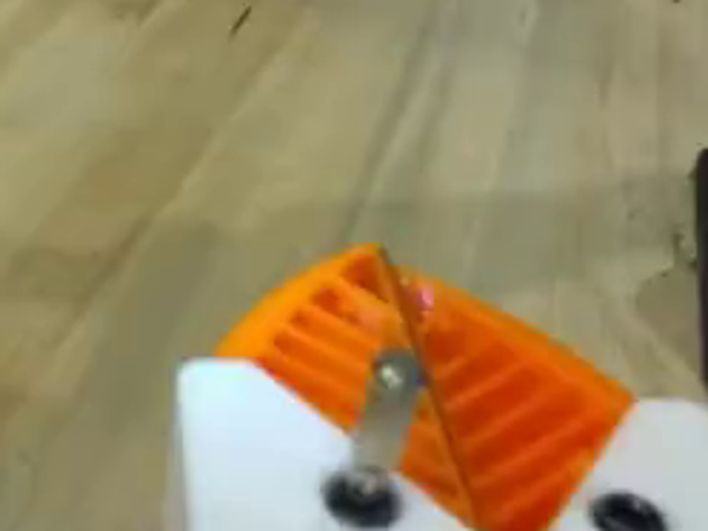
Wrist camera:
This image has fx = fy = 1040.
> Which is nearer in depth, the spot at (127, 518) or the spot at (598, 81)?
The spot at (127, 518).
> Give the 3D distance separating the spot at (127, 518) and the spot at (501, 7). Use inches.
Approximately 20.5 inches.
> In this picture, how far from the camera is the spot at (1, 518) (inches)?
It's about 13.2 inches away.
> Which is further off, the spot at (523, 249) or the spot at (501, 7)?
The spot at (501, 7) is the farther one.
